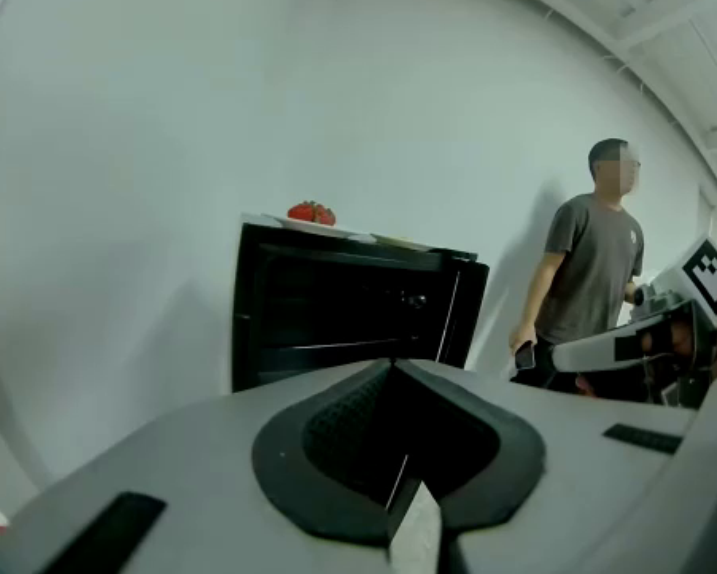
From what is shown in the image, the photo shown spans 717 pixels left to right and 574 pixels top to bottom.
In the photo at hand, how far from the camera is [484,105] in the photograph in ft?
2.812

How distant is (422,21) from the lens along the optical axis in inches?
28.15

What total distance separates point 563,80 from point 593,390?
71.21 inches

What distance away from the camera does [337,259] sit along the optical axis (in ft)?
1.058

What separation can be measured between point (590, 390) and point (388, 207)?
3.038 feet

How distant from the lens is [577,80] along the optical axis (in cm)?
79.9

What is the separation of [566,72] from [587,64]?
0.356 m

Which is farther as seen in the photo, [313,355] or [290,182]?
[290,182]

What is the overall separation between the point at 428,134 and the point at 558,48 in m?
1.274

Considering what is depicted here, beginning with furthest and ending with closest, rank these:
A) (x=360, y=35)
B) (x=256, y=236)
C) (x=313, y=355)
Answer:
(x=360, y=35) > (x=313, y=355) > (x=256, y=236)

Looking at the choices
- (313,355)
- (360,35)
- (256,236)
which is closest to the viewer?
(256,236)

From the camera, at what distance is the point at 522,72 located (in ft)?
2.617

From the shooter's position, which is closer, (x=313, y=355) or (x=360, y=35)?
(x=313, y=355)

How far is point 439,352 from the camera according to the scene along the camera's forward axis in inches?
19.31

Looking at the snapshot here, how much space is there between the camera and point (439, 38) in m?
0.747

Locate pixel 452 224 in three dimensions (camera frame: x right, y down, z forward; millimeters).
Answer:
(430, -279, 1018)

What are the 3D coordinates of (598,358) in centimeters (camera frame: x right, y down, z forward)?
(18.2, 6.6, 13.5)

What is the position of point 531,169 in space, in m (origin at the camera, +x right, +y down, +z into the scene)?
(0.907, -0.594, 0.960)

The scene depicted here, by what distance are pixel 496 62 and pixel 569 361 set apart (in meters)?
1.484

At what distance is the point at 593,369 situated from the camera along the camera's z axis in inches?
5.45

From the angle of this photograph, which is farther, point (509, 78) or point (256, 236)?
point (509, 78)

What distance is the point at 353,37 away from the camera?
2.403ft

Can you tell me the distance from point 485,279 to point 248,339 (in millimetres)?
392
